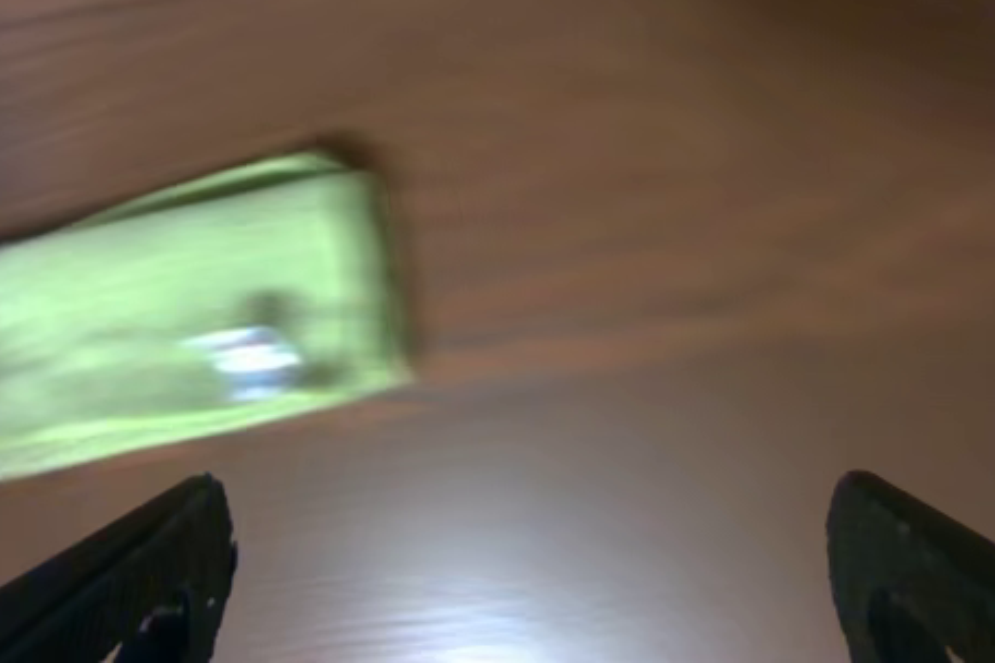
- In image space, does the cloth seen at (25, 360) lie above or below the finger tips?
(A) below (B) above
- (B) above
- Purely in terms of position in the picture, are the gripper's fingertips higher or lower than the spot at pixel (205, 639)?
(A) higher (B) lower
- (A) higher
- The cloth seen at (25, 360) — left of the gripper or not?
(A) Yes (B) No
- (A) Yes
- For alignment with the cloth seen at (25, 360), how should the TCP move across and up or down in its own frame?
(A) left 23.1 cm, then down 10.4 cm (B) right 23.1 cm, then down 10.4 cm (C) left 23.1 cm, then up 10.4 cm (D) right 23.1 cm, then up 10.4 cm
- (A) left 23.1 cm, then down 10.4 cm
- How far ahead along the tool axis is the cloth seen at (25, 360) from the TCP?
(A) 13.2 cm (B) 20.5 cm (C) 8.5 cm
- (B) 20.5 cm
